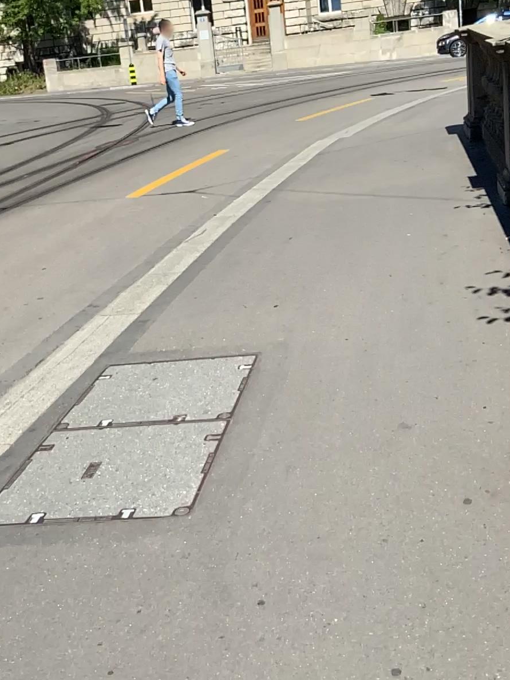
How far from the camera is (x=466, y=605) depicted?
7.12 ft

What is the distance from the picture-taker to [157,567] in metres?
2.51

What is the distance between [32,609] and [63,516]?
511 mm

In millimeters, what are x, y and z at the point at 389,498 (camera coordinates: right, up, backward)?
(388, -457, -2679)

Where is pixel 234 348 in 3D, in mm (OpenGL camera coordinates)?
(-89, -37, -4070)

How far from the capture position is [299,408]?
338cm

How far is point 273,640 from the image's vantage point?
2150 mm

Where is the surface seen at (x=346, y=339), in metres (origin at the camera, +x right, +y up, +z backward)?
(0.39, 0.00, -3.96)

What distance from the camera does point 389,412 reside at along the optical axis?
323cm

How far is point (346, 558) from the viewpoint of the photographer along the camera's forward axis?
2.42 metres

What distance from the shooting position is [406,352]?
374cm

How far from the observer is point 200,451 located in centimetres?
317

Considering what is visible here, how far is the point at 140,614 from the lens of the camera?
91.2 inches
